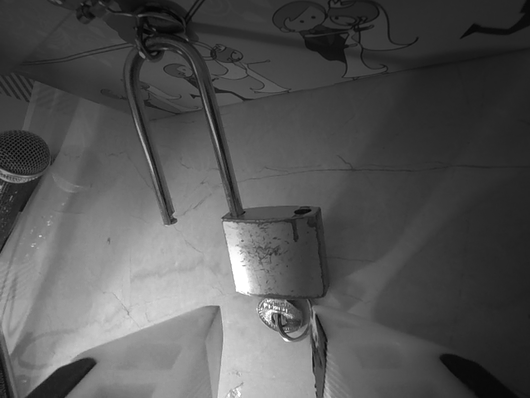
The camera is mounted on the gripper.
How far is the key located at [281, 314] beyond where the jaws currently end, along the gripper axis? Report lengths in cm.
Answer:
1.1
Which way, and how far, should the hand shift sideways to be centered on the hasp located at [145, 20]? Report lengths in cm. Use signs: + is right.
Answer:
-3.1
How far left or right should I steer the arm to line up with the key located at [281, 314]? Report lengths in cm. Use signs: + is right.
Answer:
0.5
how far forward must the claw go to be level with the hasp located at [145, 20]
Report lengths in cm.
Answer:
2.5
